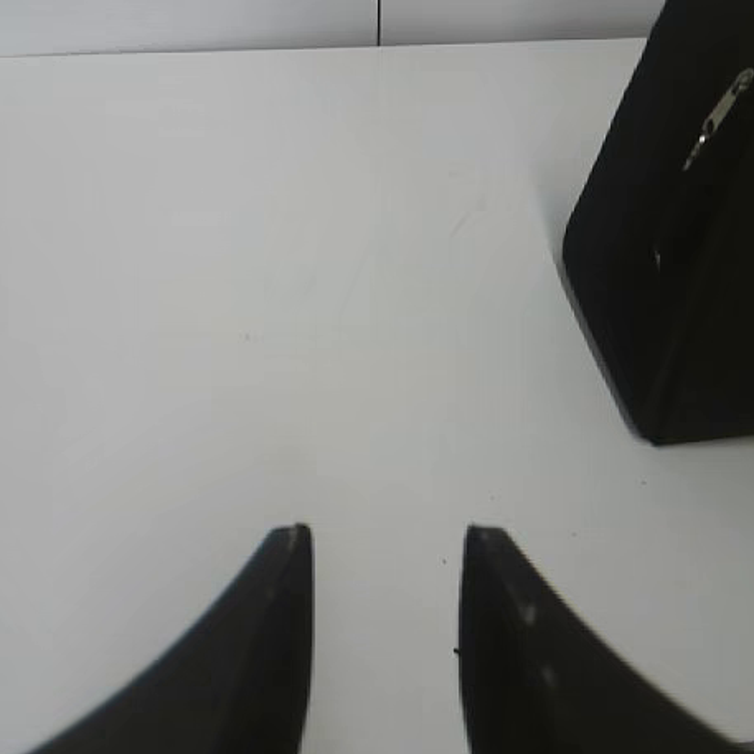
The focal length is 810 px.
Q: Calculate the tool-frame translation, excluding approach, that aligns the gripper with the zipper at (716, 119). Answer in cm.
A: Move 13.9 cm right and 4.8 cm up.
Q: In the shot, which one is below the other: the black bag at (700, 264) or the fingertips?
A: The fingertips appear below the black bag at (700, 264) in the shot.
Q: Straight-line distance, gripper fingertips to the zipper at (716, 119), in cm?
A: My estimate: 29.1 cm.
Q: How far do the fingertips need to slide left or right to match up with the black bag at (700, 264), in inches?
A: It's 5.7 in right.
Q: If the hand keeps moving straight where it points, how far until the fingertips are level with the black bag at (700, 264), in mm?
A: I'd say 257 mm.
